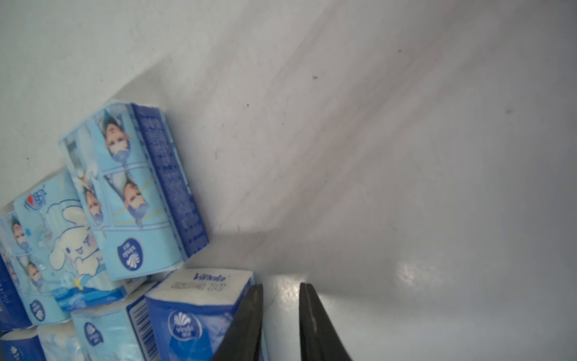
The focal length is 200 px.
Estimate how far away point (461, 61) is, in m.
0.069
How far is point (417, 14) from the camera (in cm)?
7.1
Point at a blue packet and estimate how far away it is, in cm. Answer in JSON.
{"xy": [45, 312], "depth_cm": 13.1}
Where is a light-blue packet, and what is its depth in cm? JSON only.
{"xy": [121, 155], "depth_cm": 8.8}
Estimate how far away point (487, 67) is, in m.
0.068
